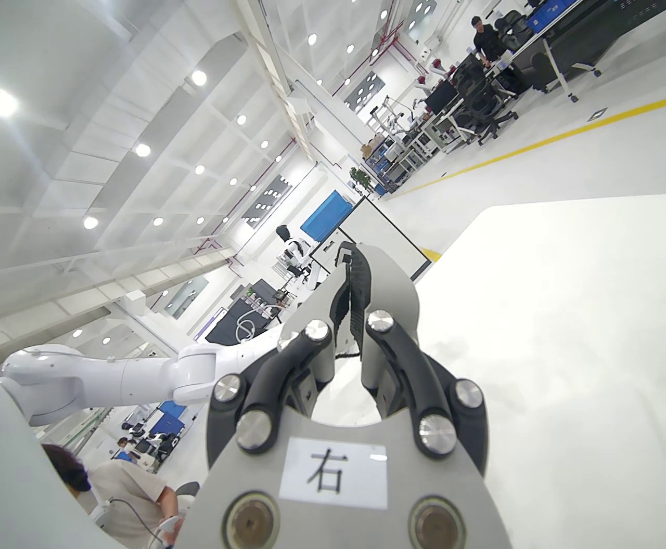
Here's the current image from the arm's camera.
- Let me know how far beyond the surface at 569,367 the surface at 90,316 sits along the viewing direction.
- approximately 11.6 ft
- How far is the surface at 410,311 to the surface at 90,316?
- approximately 18.1 ft
- What's the camera's distance to the surface at 559,89?
- approximately 8.7 ft
- Which has the larger distance to the camera, the surface at 94,248 or the surface at 501,209?
- the surface at 94,248
